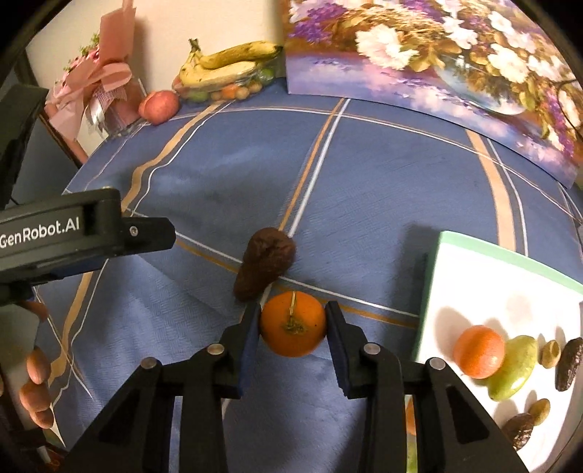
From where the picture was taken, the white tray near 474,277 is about 131 mm away.
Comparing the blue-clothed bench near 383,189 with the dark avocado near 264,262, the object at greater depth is the blue-clothed bench.
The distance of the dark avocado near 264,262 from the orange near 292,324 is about 49 mm.
